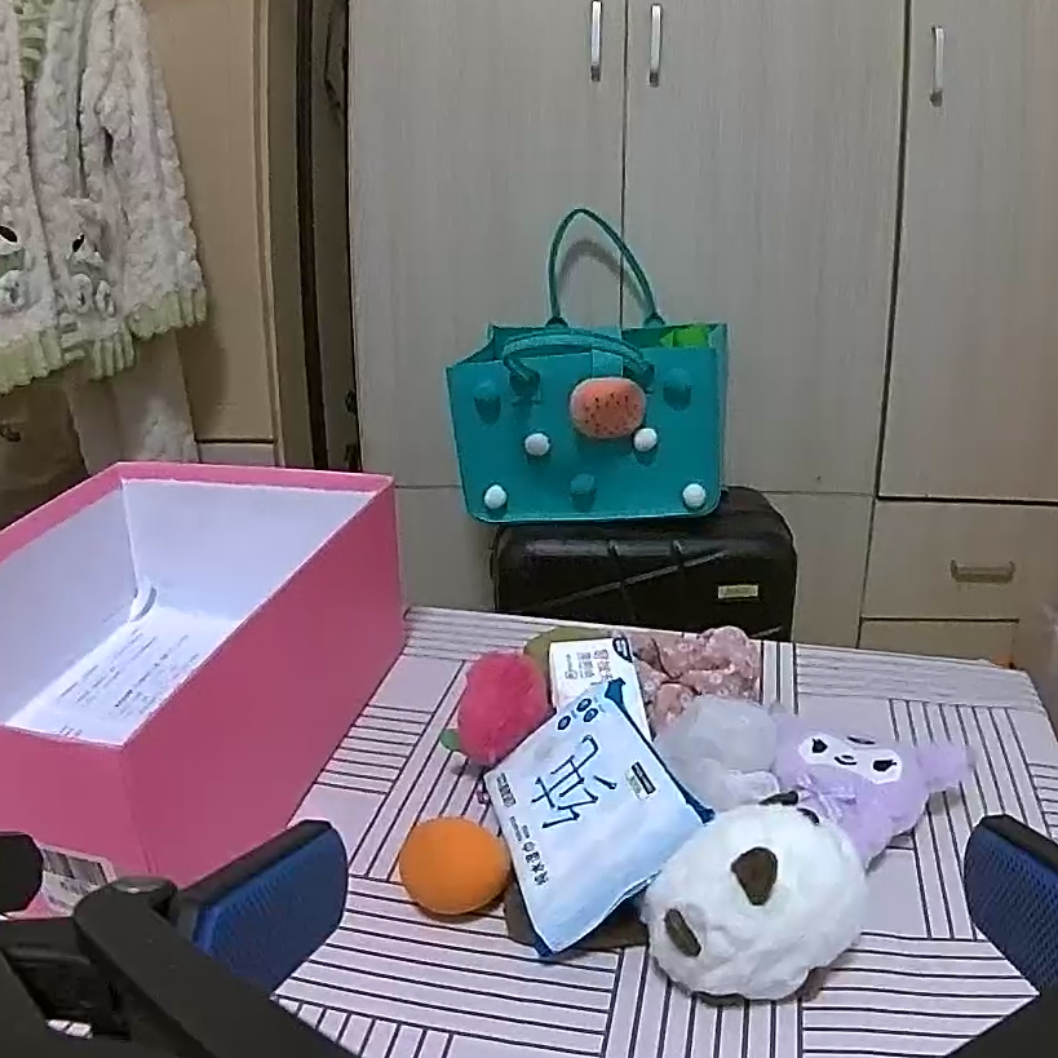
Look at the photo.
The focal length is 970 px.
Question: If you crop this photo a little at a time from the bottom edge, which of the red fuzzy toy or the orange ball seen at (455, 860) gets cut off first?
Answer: the orange ball

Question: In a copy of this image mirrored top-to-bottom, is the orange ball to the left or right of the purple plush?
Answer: left

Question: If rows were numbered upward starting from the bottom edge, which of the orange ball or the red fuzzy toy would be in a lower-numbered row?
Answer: the orange ball

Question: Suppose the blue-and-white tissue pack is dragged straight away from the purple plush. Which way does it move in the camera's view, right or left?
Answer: left

